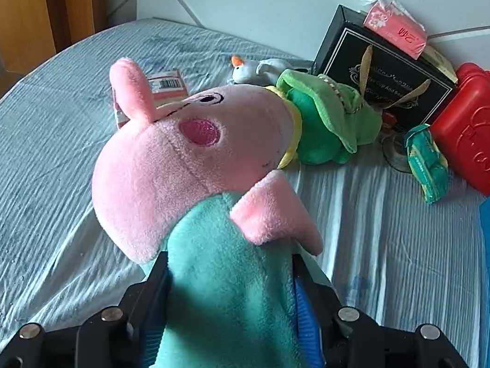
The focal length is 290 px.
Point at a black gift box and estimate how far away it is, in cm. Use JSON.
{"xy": [394, 74], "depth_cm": 46.0}
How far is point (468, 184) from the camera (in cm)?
54.0
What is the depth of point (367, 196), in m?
0.450
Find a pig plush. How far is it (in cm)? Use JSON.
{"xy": [188, 181], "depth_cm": 11.8}
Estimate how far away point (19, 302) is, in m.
0.270
